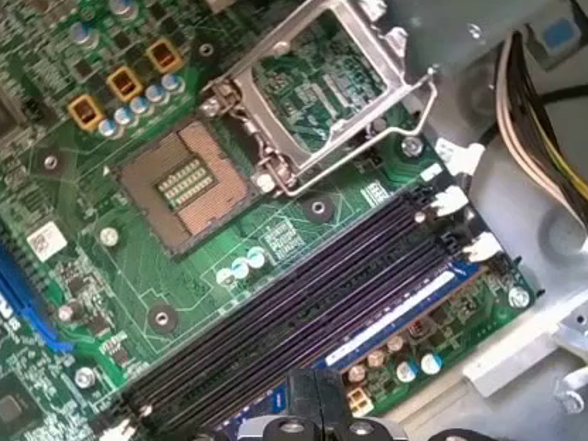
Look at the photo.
Could you check which is nearer to the camera, the ram seen at (409, 313) or pixel (406, 349)?
Answer: the ram seen at (409, 313)
Which is the more distant of pixel (69, 157) and pixel (396, 431)?
Answer: pixel (69, 157)
Distance between the ram seen at (409, 313) and pixel (406, 349) please
Answer in cm.
Answer: around 3.5cm
Could you work out the distance between the motherboard seen at (106, 153) and pixel (139, 303)? Answer in cm.
Answer: around 6.0cm
